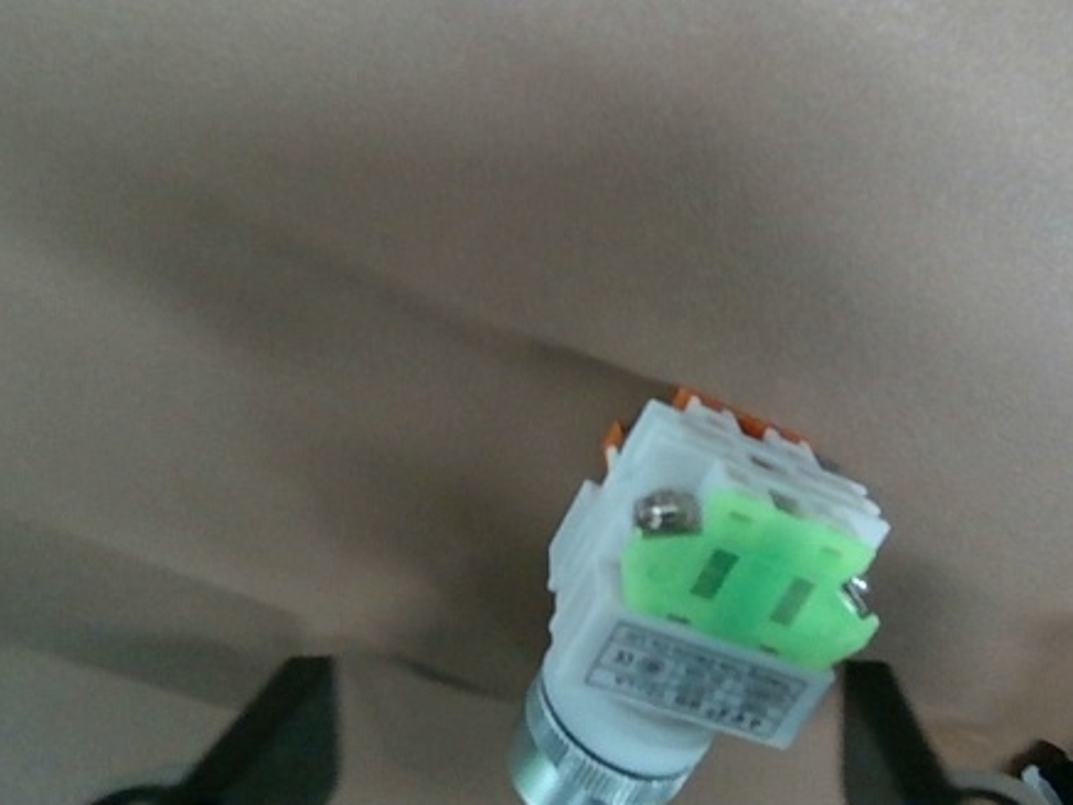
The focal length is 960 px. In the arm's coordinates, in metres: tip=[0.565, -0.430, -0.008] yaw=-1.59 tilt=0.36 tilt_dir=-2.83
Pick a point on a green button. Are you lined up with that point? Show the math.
Green button: at (705, 626)
Spot straight below the gripper: (590, 689)
Offset right in the image ≈ 0.015 m
Offset up in the image ≈ 0.036 m
Image right, in the arm's axes = (cos(yaw), sin(yaw)) = (cos(-1.59), sin(-1.59)) = (-0.019, -1.000)
Image up, in the arm's axes = (-sin(yaw), cos(yaw)) = (1.000, -0.019)
Move = offset right × image right + offset up × image up = 0.015 × (-0.019, -1.000) + 0.036 × (1.000, -0.019) = (0.036, -0.016) m
Goal = tip + move = (0.565, -0.430) + (0.036, -0.016) = (0.601, -0.446) m
Distance to move = √(0.036² + (-0.016)²) = 0.039 m
Lined up (within 0.02 m)? 0.039 ≥ 0.02, so no
